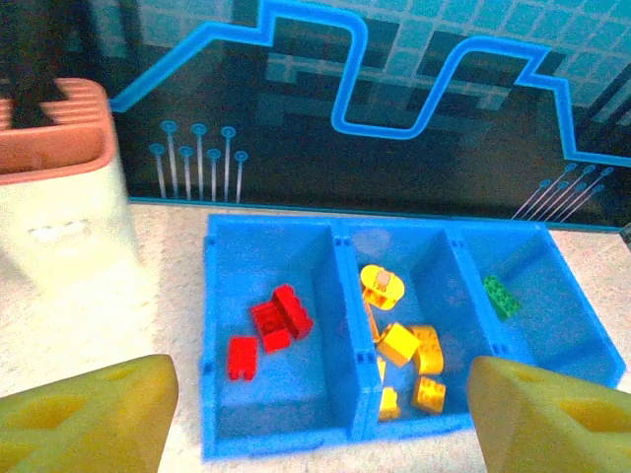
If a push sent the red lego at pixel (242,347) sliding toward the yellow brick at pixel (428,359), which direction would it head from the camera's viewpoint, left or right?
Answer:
right
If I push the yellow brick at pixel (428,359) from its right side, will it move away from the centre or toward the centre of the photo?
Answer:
toward the centre
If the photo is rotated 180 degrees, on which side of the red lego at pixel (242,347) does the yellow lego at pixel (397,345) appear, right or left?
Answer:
left
